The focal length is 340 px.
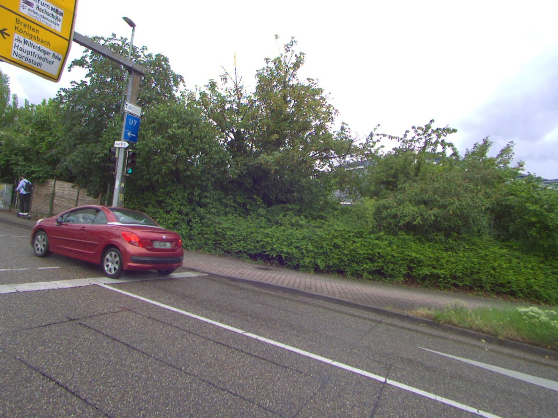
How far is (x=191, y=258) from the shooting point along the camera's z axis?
734 centimetres

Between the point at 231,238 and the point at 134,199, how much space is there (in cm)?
437

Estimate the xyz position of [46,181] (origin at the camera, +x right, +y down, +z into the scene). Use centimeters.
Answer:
(-1176, -135, 1691)

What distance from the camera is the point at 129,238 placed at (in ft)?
21.5

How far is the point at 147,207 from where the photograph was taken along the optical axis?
45.0 feet

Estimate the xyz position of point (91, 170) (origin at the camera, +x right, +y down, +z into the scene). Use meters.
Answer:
(-8.56, -1.67, 15.32)

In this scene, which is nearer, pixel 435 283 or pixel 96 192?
pixel 435 283

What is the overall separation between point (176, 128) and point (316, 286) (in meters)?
6.78

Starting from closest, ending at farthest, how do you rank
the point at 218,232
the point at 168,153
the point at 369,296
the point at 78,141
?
the point at 369,296
the point at 168,153
the point at 218,232
the point at 78,141

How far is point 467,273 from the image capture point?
38.3 feet

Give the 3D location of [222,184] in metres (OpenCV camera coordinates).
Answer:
(-2.44, -1.01, 14.63)

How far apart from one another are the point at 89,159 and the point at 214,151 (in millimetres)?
5477

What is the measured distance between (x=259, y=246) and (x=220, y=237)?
1.54 meters

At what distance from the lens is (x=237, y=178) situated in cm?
1453

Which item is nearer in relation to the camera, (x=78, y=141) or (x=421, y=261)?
(x=421, y=261)

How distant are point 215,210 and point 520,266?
10.5 metres

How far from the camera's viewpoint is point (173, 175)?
12.9m

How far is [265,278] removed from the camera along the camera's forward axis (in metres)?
9.10

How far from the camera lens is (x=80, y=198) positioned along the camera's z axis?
15.8 meters

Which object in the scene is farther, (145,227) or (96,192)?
(96,192)

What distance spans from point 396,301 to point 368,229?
14.6 ft

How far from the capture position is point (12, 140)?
58.7ft

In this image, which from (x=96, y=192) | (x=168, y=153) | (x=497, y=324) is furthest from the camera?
(x=96, y=192)
